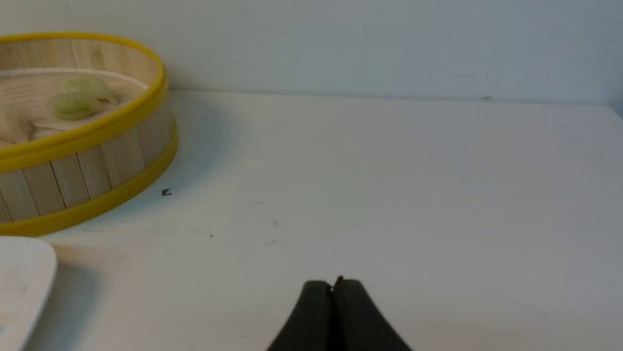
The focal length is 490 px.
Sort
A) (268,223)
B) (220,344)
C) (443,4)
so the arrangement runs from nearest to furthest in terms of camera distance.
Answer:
1. (220,344)
2. (268,223)
3. (443,4)

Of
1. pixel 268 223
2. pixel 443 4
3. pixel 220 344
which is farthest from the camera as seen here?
pixel 443 4

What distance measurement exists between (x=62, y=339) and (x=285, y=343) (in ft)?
0.833

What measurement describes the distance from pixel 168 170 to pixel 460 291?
263 millimetres

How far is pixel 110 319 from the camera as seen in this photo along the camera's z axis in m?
0.299

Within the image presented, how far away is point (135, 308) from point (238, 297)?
0.208 ft

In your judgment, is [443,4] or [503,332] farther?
[443,4]

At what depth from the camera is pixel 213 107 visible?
0.534m

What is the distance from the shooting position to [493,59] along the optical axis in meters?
0.527

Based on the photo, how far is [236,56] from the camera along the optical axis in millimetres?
548

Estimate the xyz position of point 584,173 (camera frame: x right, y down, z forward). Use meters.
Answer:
(0.242, -0.002, 0.437)

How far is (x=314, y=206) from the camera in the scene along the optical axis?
394 mm

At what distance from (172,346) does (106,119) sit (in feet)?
0.562

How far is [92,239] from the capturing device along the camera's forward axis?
358 millimetres

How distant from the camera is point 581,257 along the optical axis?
347 millimetres

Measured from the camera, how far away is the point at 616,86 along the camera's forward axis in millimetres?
535

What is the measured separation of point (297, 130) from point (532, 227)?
23.4cm

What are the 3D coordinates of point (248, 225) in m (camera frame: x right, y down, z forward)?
(-0.048, 0.038, 0.373)

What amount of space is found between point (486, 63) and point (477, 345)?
340 millimetres

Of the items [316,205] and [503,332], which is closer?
[503,332]

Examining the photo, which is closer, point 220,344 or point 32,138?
point 220,344

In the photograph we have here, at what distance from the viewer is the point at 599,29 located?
50.0 centimetres

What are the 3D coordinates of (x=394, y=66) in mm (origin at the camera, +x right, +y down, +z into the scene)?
(90, -119, 541)
